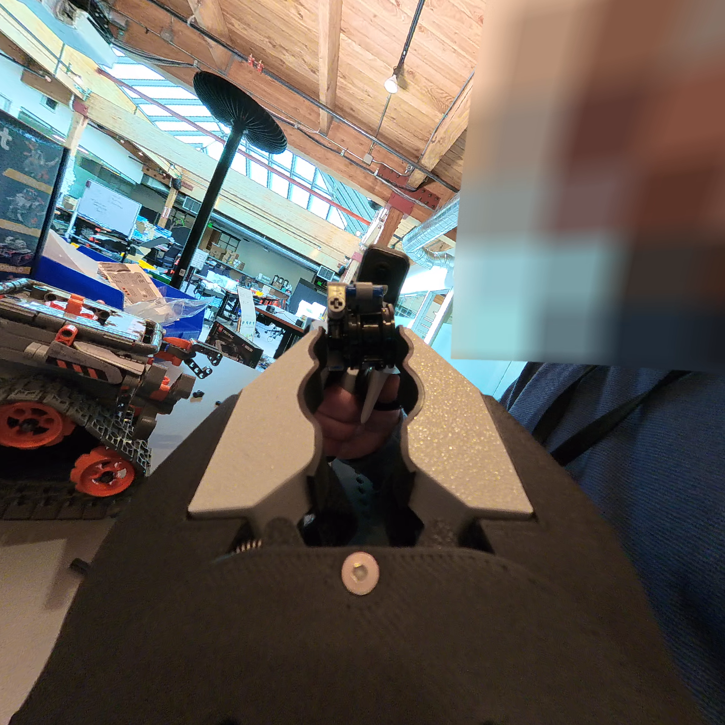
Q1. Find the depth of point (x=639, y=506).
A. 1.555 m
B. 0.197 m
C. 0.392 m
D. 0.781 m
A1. B.

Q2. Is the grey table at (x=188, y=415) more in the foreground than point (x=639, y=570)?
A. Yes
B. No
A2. B.

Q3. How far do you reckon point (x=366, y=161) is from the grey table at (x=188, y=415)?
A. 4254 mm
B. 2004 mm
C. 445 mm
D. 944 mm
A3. A.

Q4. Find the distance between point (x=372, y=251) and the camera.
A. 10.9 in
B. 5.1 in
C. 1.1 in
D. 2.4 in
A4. A.

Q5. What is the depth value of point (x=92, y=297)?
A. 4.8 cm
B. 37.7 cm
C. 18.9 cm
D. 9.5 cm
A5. B.

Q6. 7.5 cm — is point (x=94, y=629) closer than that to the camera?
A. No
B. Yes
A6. B.

